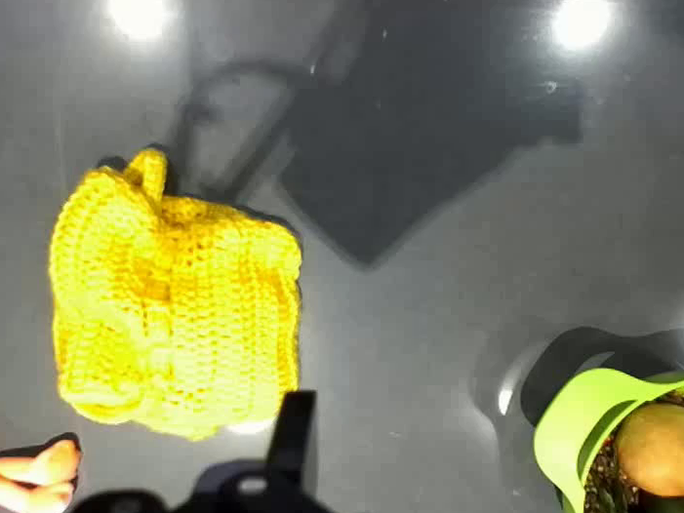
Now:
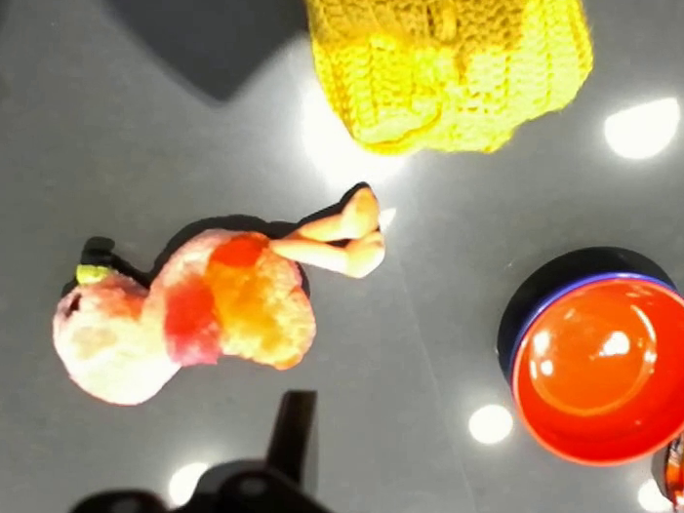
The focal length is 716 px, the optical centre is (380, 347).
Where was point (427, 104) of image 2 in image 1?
[133, 388]
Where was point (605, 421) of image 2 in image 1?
out of view
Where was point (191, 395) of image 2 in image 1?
out of view
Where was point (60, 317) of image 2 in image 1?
out of view
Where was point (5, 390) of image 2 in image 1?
out of view
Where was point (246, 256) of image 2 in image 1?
out of view
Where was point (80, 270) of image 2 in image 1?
out of view
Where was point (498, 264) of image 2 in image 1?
out of view
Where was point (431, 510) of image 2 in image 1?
out of view
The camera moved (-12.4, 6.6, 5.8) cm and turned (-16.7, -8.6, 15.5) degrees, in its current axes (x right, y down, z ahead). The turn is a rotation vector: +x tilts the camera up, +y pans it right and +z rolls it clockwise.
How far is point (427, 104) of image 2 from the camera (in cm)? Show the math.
In image 1: (133, 388)
Lens distortion: small
With the camera's turn undone = (133, 388) rotated by (16.7, 8.6, -15.5) degrees = (236, 231)
Disparity in x = 236 − 427 = -191 px
Pixels from centre = 236 − 380 = -144 px
Depth = (focal length × move right − pixels from centre × move ahead) ÷ disparity = (716 × (-12.4) − (-144) × 5.8) ÷ (-191) = (-8878.4 − (-835.2)) ÷ (-191) = -8043.2 ÷ (-191) = 42.1 cm
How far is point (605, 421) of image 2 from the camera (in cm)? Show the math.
In image 1: out of view, so can't triangulate
Depth by eye ≈ 54.1 cm
